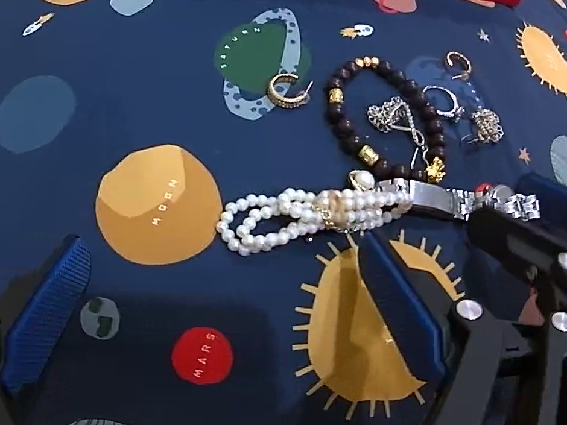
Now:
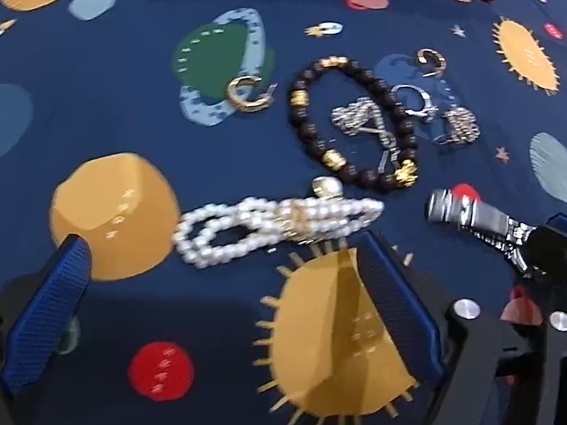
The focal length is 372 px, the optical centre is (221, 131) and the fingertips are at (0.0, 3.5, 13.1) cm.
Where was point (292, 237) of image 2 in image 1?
[330, 227]
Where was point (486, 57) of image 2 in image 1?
[510, 61]
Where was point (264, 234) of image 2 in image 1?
[304, 224]
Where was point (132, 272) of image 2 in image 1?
[177, 257]
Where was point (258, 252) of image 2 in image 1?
[298, 240]
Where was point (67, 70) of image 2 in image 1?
[109, 64]
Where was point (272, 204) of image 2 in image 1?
[311, 195]
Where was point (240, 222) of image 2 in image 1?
[282, 212]
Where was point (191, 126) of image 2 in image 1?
[234, 120]
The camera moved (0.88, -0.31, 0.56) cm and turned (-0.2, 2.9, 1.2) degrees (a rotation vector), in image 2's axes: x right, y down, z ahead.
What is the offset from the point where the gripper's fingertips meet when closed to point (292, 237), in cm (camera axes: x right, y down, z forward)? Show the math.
Same point in image 1: (330, 227)
Lens distortion: too large to triangulate
Depth ≈ 11.8 cm
Right of the camera ≈ 2.4 cm
Down from the camera ≈ 3.5 cm
From the fingertips = (right, down, depth) − fingertips = (2.4, 3.5, 11.8) − (0.0, 3.5, 13.1) = (2.4, 0.0, -1.3) cm
Is that point where the fingertips would close? maybe
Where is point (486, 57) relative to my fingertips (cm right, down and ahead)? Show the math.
Same point in image 1: (510, 61)
Lens distortion: too large to triangulate
Depth ≈ 19.3 cm
Right of the camera ≈ 17.2 cm
Down from the camera ≈ -4.8 cm
From the fingertips = (right, down, depth) − fingertips = (17.2, -4.8, 19.3) − (0.0, 3.5, 13.1) = (17.2, -8.3, 6.2) cm
Is that point where the fingertips would close? no
